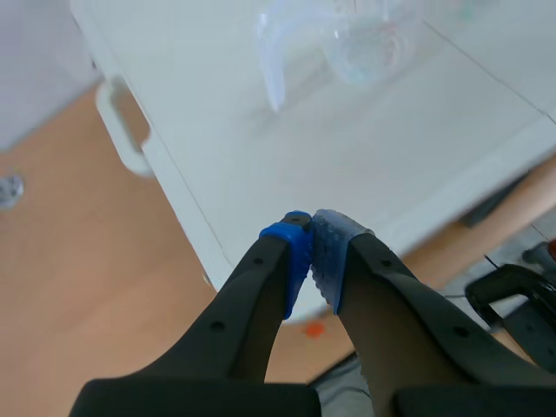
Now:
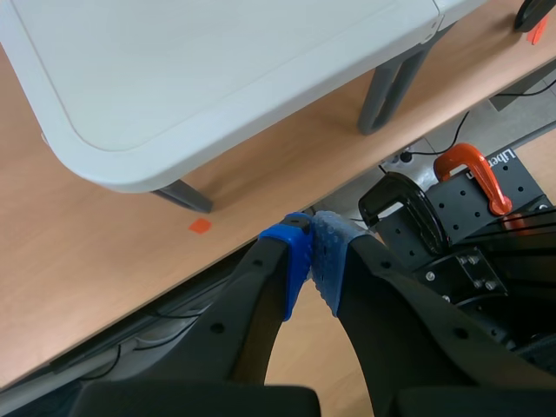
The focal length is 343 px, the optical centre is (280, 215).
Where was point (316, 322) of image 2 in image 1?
out of view
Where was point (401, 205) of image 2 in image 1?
[526, 299]
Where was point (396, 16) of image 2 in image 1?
[522, 144]
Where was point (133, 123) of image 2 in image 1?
hidden
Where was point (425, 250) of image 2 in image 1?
out of view
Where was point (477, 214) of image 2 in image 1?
out of view
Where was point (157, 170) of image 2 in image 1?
[314, 307]
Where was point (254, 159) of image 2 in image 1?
hidden
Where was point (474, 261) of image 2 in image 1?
out of view
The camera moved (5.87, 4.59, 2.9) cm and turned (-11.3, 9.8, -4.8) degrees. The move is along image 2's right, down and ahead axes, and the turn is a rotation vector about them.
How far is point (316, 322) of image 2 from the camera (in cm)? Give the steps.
In image 1: out of view, so can't triangulate
Estimated depth ≈ 41.0 cm
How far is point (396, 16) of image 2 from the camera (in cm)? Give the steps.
In image 1: (522, 144)
Lens distortion: small
With the camera's turn undone = (522, 144) rotated by (11.3, -9.8, 4.8) degrees = (460, 98)
Disparity in y = 98 - 16 = 82 px
Pixels from centre = 98 - 215 = -117 px
Depth = (focal length * move down - pixels from centre * move ahead) / disparity = (343 * 4.59 - (-117) * 2.9) / 82 = (1574.37 - (-339.3)) / 82 = 1913.67 / 82 = 23.3 cm
